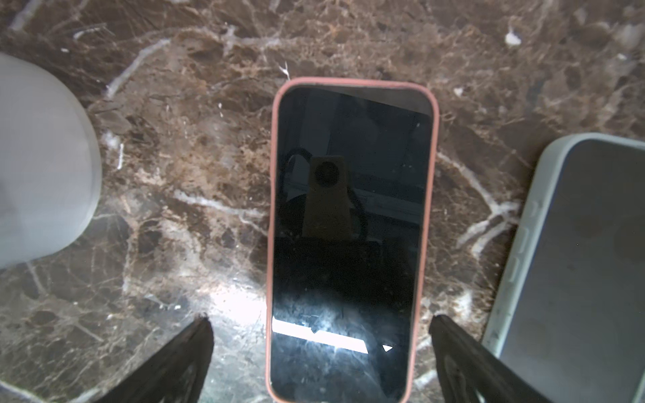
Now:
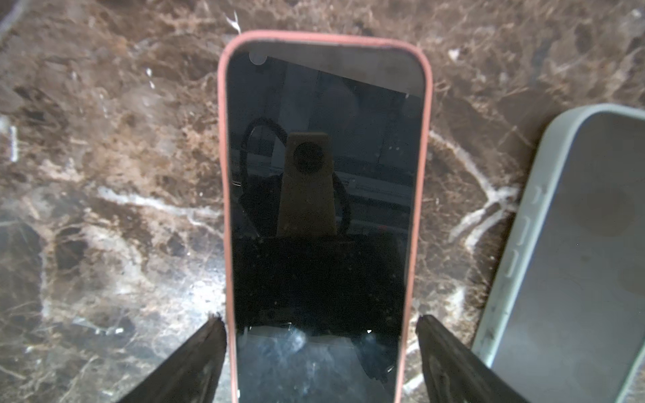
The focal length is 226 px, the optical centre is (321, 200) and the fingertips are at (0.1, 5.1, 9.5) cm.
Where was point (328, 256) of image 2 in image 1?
[350, 254]
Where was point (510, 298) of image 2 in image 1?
[513, 300]
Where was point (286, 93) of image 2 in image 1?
[322, 122]
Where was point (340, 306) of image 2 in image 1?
[360, 297]
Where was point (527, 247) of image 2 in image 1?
[526, 254]
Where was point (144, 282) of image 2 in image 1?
[201, 268]
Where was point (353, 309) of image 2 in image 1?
[370, 301]
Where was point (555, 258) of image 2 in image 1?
[553, 266]
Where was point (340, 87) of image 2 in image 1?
[364, 117]
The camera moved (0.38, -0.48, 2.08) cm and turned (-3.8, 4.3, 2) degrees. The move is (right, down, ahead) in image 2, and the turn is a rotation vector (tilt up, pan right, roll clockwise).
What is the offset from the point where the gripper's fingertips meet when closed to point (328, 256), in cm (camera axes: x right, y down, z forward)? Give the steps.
Same point in image 1: (350, 254)
Lens distortion: small
With the camera's turn undone = (350, 254) rotated by (3.8, -4.3, -2) degrees = (334, 237)
Shift in y = 237 − 256 = -19 px
Pixels from centre = 237 − 200 = 37 px
Depth = (focal length × move down − pixels from centre × move ahead) / shift = (226 × (-0.48) − 37 × 2.08) / (-19) = (-108.48 − 76.96) / (-19) = -185.44 / (-19) = 9.8 cm
Right of the camera = (x − centre x) × depth / focal length = (328 − 321) × 9.8 / 226 = 0.3 cm
Down from the camera = (y − centre y) × depth / focal length = (256 − 200) × 9.8 / 226 = 2.4 cm
Offset = (right, down, depth) − fingertips = (0.3, 2.4, 9.8) − (0.1, 5.1, 9.5) = (0.2, -2.7, 0.3) cm
Between the fingers? no
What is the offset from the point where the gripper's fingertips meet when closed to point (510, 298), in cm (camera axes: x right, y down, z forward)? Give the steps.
Same point in image 1: (513, 300)
Lens distortion: small
With the camera's turn undone = (513, 300) rotated by (3.8, -4.3, -2) degrees = (484, 272)
Shift in x = 484 − 510 = -26 px
Pixels from centre = 484 − 321 = 163 px
Depth = (focal length × move right − pixels from centre × move ahead) / shift = (226 × 0.38 − 163 × 2.08) / (-26) = (85.88 − 339.04) / (-26) = -253.16 / (-26) = 9.7 cm
Right of the camera ≈ 8.2 cm
Down from the camera ≈ 3.9 cm
Offset = (right, down, depth) − fingertips = (8.2, 3.9, 9.7) − (0.1, 5.1, 9.5) = (8.1, -1.2, 0.2) cm
Between the fingers? no
